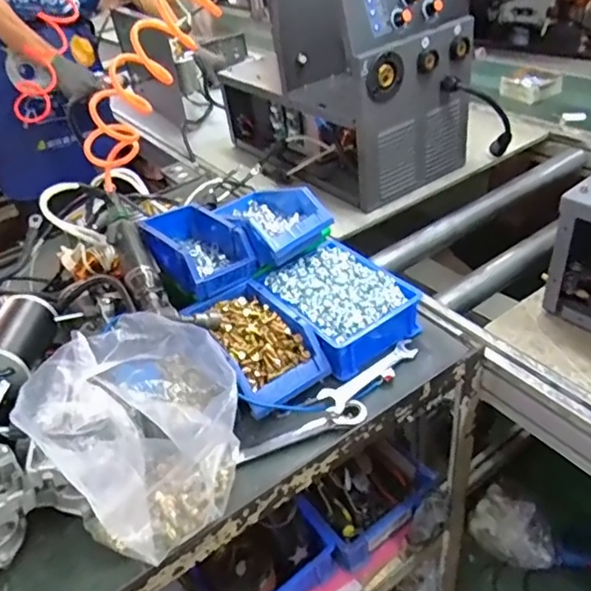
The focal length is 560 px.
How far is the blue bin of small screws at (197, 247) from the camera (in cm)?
79.8
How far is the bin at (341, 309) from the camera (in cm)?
76.8
